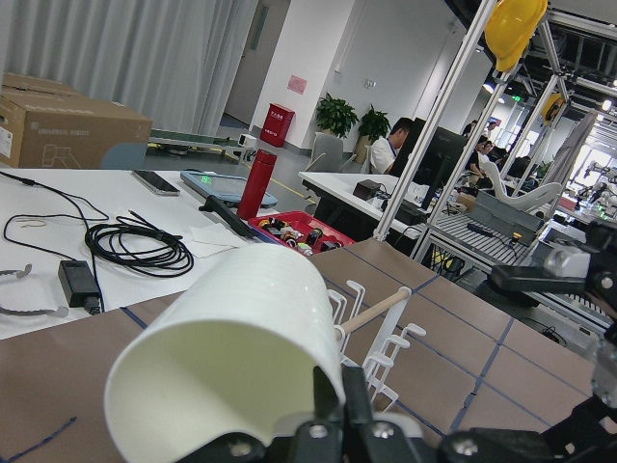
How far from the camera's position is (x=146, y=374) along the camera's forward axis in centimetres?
15.9

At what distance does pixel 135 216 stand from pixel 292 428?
1.016 meters

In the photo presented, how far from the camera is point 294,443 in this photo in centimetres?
11.0

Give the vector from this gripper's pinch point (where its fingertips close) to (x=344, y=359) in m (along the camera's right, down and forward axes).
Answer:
(0.044, 0.154, 0.591)

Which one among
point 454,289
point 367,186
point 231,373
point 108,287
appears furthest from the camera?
point 367,186

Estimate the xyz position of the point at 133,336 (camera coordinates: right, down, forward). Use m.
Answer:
(-0.249, 0.144, 0.628)

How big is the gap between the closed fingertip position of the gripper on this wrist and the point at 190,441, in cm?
6.0

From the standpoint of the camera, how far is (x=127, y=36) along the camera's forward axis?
3527 millimetres

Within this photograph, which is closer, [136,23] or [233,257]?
[233,257]

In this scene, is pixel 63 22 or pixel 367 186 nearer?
pixel 367 186

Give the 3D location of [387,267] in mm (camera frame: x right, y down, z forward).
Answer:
(215, 97, 1263)

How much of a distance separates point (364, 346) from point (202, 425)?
689 mm

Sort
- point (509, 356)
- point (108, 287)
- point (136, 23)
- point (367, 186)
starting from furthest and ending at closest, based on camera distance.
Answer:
point (136, 23) → point (367, 186) → point (509, 356) → point (108, 287)

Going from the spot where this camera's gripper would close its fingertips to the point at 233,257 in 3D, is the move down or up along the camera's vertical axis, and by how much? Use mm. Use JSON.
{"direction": "up", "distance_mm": 47}

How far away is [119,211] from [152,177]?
308mm

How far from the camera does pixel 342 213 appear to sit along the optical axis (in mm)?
2189

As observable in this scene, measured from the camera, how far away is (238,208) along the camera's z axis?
1.393 metres

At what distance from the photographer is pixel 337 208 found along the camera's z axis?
218.9 centimetres

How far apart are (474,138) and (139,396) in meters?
1.899

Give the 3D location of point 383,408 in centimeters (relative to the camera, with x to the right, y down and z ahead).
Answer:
(11.1, 26.9, 68.7)

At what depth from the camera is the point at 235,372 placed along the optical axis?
0.188m

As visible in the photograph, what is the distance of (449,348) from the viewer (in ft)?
3.132

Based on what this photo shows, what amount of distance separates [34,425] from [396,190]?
44.35 inches

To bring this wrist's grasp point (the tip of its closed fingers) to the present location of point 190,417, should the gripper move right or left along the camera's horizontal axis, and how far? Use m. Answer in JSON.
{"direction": "left", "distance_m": 0.058}

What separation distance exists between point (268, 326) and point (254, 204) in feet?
4.142

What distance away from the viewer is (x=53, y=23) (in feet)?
10.064
